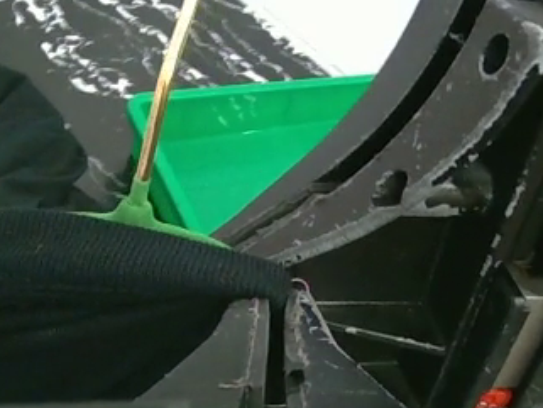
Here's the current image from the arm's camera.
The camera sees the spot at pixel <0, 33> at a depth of 67 cm.
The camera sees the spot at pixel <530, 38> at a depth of 11 cm.
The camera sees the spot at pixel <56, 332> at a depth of 14 cm.
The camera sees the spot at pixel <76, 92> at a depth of 66 cm.
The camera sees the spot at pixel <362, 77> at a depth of 74 cm.
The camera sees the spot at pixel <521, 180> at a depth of 12 cm.
